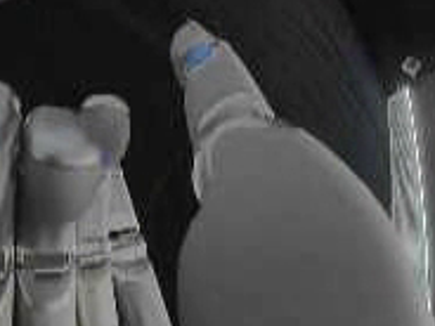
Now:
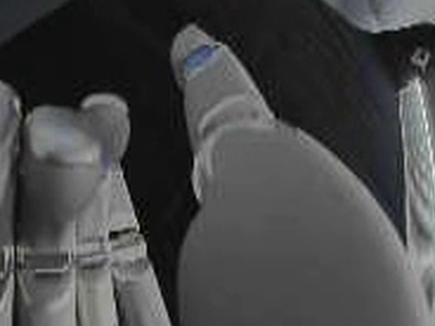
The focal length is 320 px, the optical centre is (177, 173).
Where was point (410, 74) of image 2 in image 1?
[400, 81]
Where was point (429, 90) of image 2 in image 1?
[418, 98]
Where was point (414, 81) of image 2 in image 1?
[404, 88]
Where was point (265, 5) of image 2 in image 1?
[256, 2]
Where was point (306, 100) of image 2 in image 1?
[293, 98]
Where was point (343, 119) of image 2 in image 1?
[331, 119]
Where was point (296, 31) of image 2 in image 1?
[286, 30]
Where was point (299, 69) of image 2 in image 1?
[287, 67]
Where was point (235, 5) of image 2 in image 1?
out of view
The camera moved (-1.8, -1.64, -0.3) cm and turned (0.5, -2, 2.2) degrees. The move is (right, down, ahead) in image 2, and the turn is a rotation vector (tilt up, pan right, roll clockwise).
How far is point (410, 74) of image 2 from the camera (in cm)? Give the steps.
In image 1: (400, 81)
Lens distortion: too large to triangulate
Estimated depth ≈ 241.4 cm
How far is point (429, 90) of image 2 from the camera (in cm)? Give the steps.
In image 1: (418, 98)
Lens distortion: too large to triangulate
Estimated depth ≈ 218.5 cm
